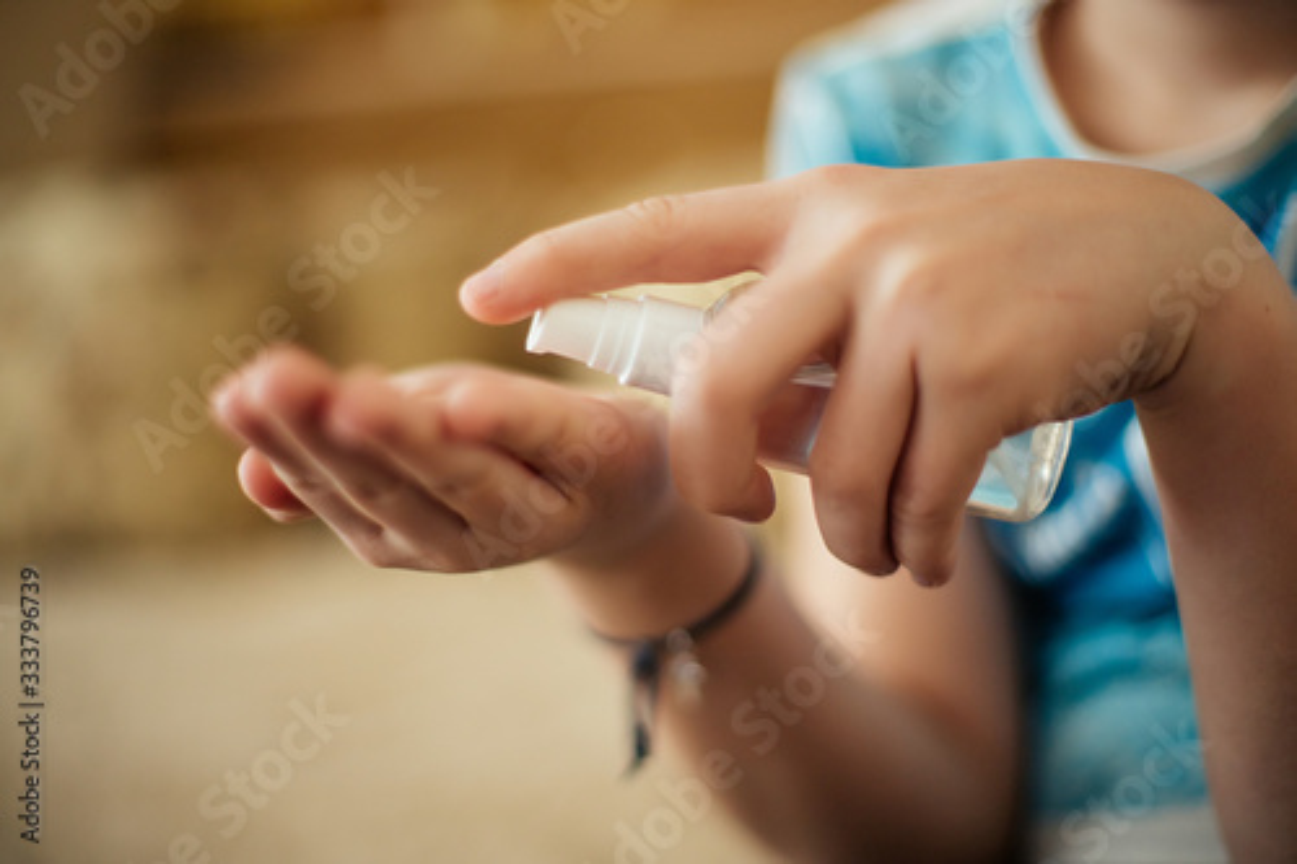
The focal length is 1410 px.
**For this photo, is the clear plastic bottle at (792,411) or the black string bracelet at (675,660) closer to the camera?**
The clear plastic bottle

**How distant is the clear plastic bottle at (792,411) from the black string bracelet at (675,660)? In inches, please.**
About 3.1 in

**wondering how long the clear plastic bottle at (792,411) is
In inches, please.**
About 3.6 in

